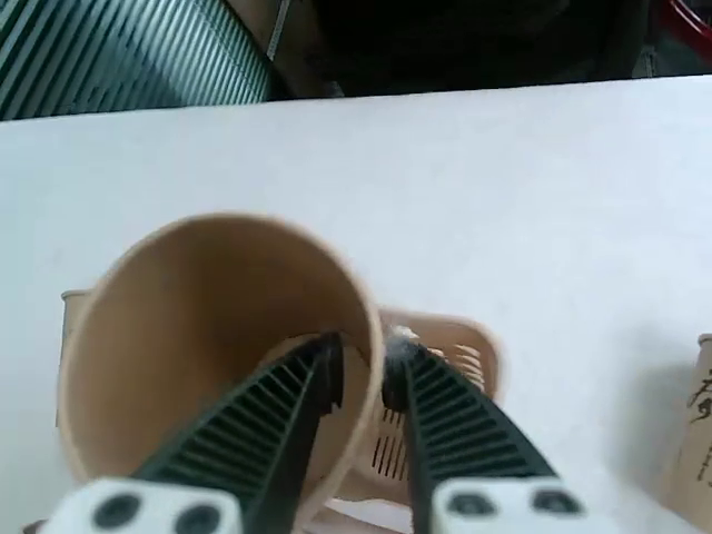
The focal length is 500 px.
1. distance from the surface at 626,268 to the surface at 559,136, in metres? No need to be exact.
0.11
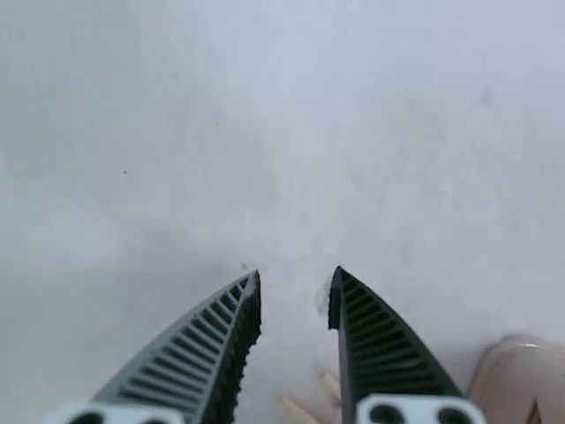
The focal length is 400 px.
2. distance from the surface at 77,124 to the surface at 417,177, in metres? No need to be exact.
0.14
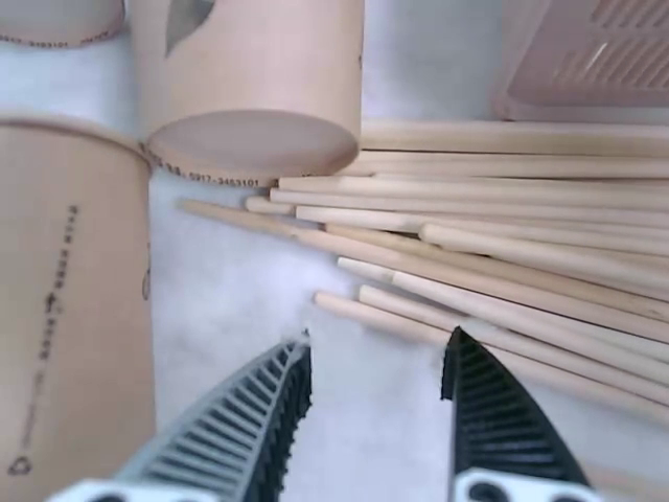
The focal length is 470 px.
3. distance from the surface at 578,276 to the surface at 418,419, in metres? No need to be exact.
0.07
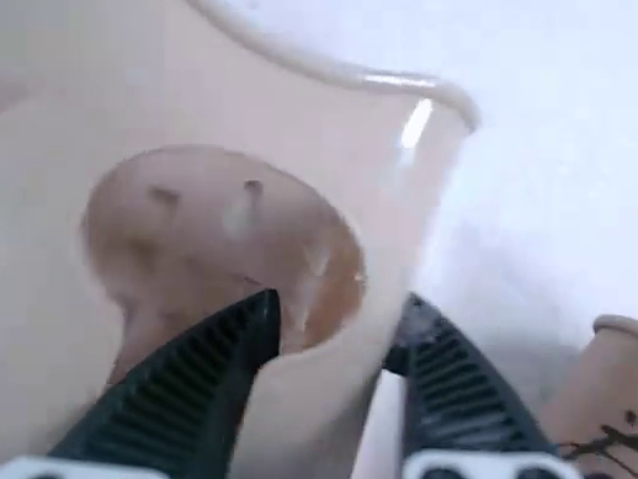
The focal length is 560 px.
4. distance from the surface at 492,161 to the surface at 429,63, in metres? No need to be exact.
0.04
